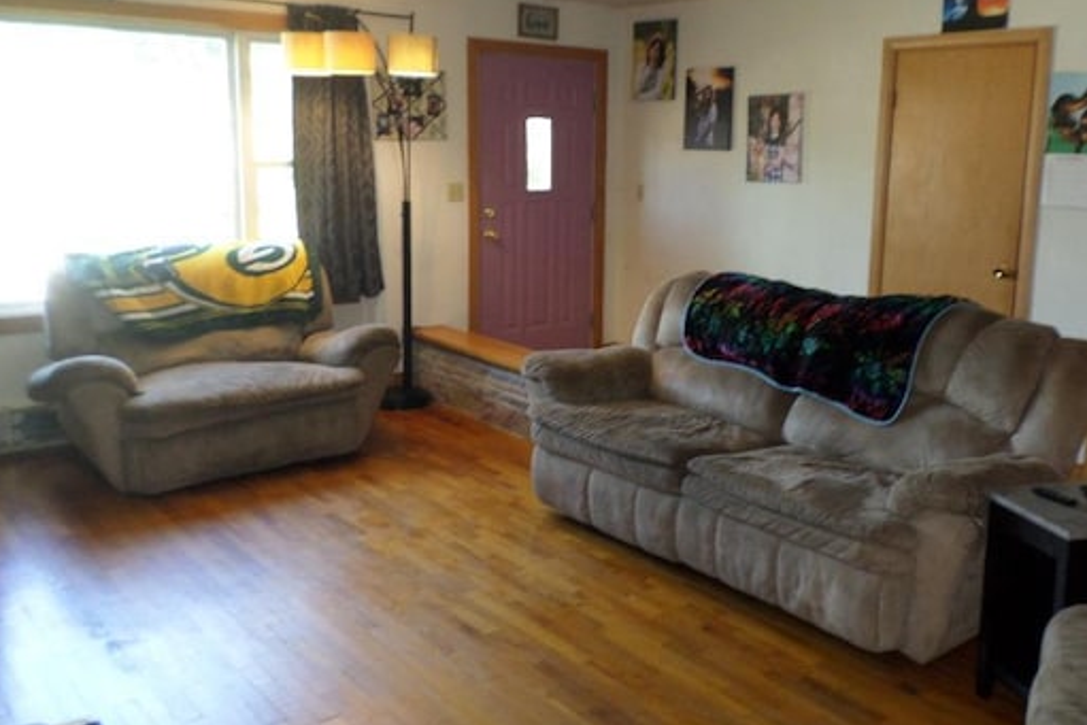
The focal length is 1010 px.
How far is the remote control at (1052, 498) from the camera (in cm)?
273.0
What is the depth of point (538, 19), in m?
6.373
